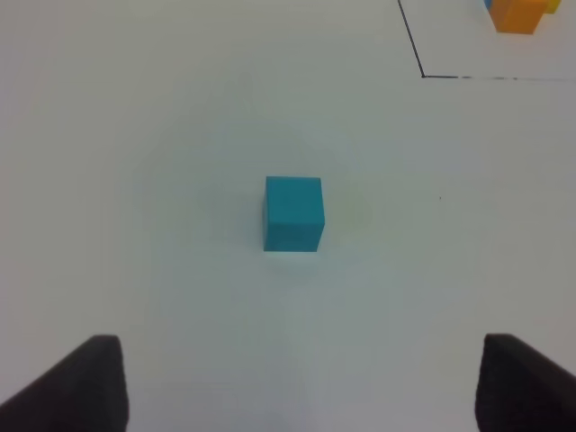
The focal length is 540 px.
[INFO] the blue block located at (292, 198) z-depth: 0.38 m
